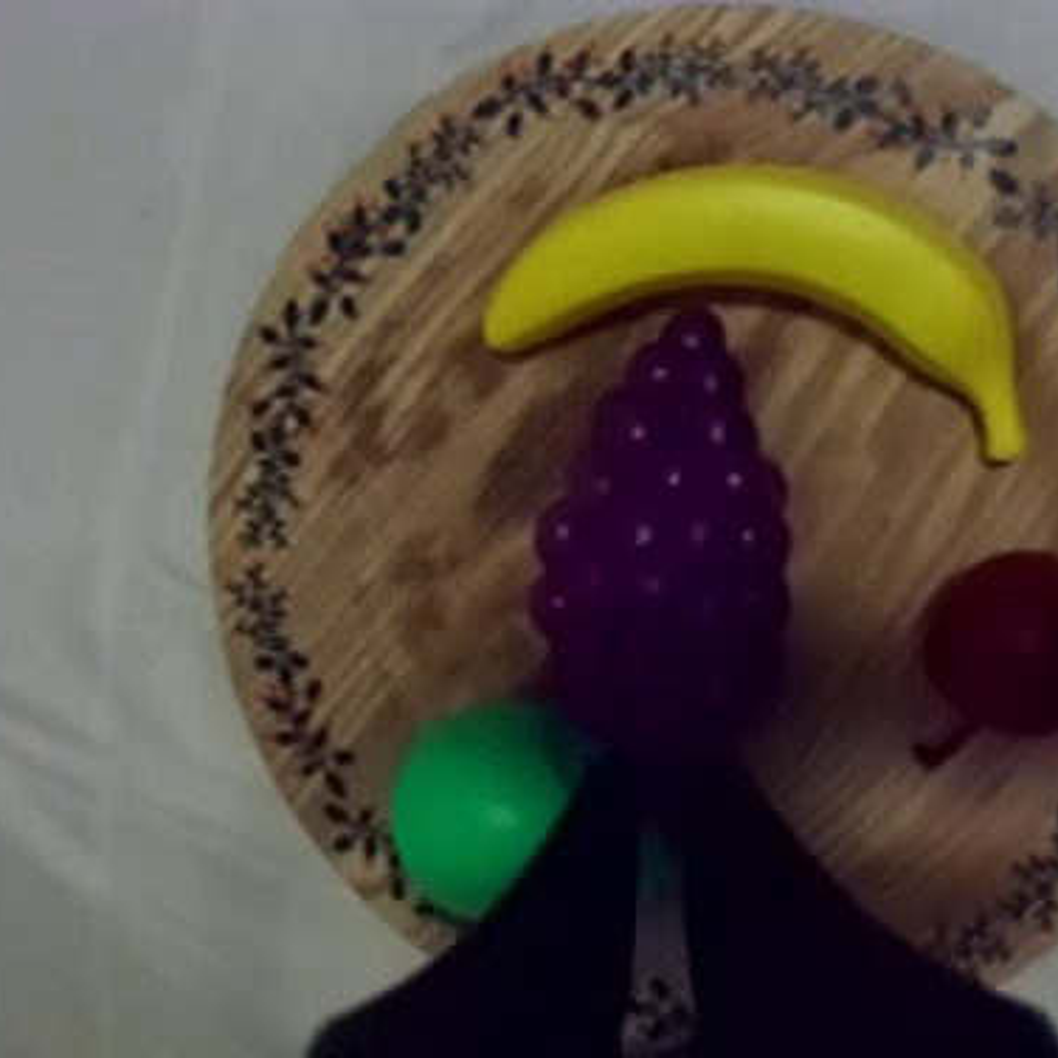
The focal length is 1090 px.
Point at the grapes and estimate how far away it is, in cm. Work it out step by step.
Pixel: (665, 550)
Edge pixels: (536, 536), (789, 536)
Span in pixels = 789 − 536 = 253 px
Physical span ≈ 6.6 cm
Depth = focal length × physical span ÷ span in pixels = 1090 × 6.6 ÷ 253 = 28.4 cm
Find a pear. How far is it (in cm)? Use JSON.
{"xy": [488, 806], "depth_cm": 27.7}
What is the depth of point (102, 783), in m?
0.384
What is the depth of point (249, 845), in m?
0.370
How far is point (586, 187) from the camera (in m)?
0.317
